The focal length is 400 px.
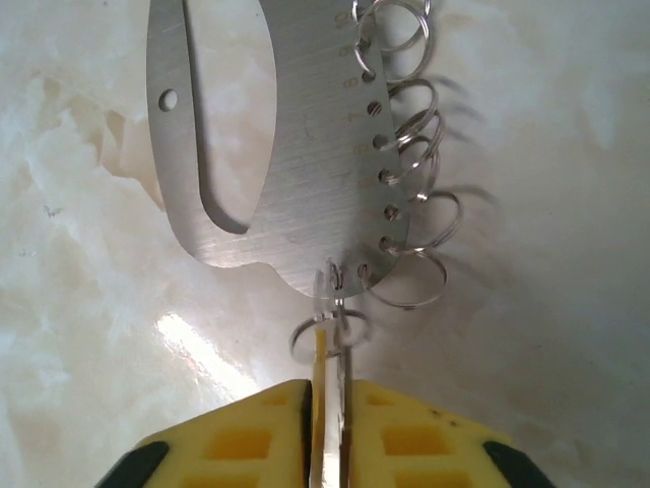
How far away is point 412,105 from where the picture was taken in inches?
4.61

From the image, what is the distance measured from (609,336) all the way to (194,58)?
152 mm

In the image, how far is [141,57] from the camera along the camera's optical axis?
0.145m

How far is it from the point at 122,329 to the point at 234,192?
0.210 feet

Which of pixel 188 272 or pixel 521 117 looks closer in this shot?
pixel 521 117

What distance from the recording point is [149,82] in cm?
14.3

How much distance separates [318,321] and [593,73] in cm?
10.1

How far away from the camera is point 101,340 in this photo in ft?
0.469

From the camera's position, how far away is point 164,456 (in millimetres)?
60

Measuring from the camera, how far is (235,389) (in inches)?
5.03

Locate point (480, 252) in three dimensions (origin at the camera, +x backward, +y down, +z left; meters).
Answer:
(-0.110, 0.001, -0.043)

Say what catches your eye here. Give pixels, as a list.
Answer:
- keyring (410, 132)
- keys (330, 356)

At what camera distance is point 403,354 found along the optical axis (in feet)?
0.374

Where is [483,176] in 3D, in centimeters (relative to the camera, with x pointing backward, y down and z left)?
(-11.1, -2.0, -4.4)

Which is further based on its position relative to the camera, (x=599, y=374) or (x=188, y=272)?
(x=188, y=272)

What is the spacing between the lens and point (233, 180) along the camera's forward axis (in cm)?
13.2

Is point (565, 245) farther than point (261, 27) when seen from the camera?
No

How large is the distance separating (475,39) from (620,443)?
0.372 ft
